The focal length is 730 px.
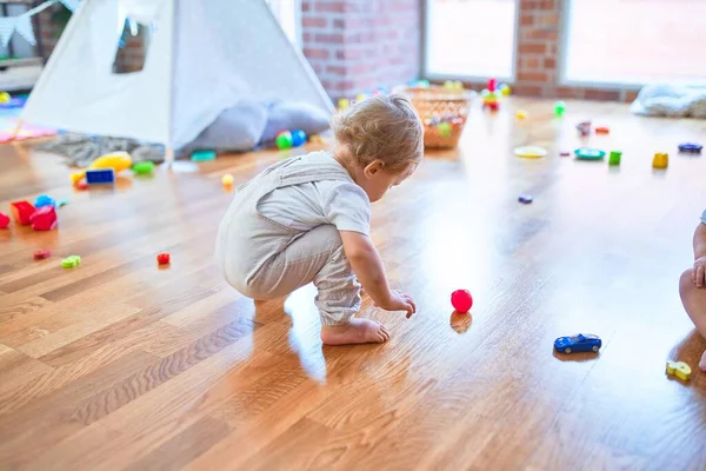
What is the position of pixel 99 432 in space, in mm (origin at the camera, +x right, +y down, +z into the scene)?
(-356, 277, 1024)

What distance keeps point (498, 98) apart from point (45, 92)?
229 cm

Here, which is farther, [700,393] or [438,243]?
[438,243]

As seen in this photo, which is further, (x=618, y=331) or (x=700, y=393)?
(x=618, y=331)

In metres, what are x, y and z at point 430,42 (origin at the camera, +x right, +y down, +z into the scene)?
(0.47, -1.18, 4.48)

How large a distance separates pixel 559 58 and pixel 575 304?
2.98 meters

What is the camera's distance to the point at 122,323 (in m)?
1.37

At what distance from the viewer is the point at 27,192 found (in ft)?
7.54

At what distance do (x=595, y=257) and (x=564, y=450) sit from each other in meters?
0.80

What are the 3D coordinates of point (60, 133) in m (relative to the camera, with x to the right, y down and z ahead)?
(-1.27, -0.44, 3.16)

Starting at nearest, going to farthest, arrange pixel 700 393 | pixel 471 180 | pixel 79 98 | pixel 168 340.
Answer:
pixel 700 393 < pixel 168 340 < pixel 471 180 < pixel 79 98

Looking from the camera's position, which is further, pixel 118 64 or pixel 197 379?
pixel 118 64

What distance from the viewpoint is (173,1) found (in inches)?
102

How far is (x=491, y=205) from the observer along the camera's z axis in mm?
2107

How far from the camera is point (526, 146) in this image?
287 cm

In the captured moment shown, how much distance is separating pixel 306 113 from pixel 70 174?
961 millimetres

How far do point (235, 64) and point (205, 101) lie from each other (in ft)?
0.76

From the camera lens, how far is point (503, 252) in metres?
1.72

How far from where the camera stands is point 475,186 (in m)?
2.30

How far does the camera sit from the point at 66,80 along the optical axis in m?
2.88

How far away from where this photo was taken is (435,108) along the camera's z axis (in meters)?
2.81

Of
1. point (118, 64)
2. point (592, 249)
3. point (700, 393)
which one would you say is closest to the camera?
point (700, 393)

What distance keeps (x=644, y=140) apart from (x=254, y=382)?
2.29 m
